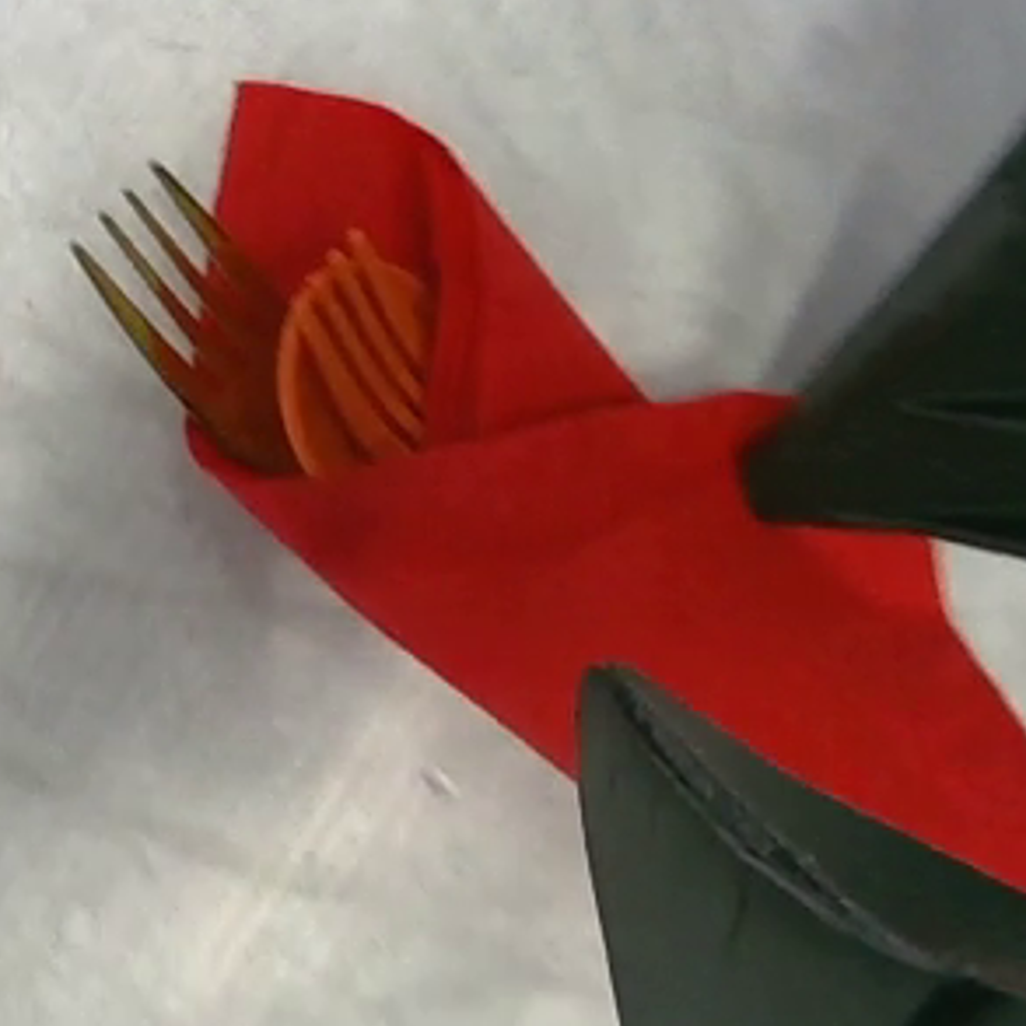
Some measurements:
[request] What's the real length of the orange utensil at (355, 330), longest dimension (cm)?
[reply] 3.7 cm.
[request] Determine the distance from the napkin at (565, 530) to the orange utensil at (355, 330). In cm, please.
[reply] 4.6 cm.
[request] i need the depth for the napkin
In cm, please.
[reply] 22.2 cm.
